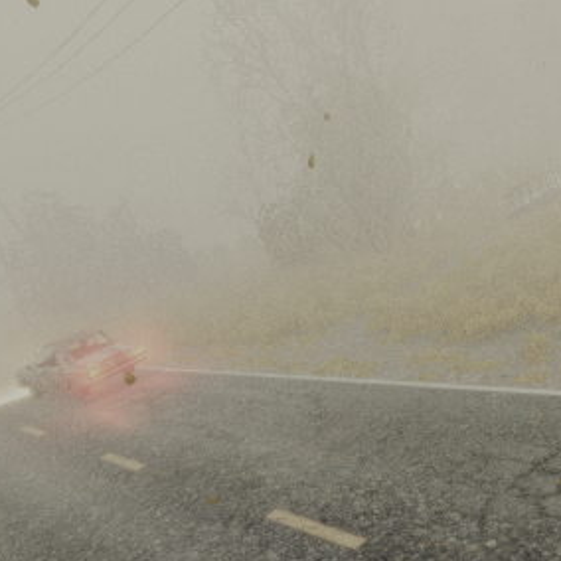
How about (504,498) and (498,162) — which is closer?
(504,498)

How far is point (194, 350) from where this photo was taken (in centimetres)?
1860

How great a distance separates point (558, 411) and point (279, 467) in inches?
141

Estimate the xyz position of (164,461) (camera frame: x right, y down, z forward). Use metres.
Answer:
(-1.78, 2.86, 9.72)

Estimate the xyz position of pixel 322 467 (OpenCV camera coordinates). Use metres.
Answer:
(0.55, 2.37, 7.70)

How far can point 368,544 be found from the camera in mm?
5724

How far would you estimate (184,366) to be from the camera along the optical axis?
1684cm

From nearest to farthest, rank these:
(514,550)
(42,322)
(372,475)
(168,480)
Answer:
(514,550) < (372,475) < (168,480) < (42,322)

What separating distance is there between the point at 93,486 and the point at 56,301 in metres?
30.6

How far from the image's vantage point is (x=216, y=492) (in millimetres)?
7968

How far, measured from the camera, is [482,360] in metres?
10.2

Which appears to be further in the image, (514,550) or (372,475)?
(372,475)

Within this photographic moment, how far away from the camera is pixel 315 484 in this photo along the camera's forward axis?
7292 mm

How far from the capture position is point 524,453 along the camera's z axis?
6465 millimetres

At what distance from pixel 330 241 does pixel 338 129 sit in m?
4.84

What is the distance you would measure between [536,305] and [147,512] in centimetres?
815

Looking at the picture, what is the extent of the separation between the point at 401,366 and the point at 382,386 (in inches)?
50.3

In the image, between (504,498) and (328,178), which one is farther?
(328,178)

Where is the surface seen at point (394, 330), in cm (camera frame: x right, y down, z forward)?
(245, 113, 1329)

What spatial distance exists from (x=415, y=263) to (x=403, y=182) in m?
3.37

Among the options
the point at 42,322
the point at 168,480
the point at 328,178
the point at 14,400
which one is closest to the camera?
the point at 168,480

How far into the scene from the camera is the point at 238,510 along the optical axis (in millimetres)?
7294
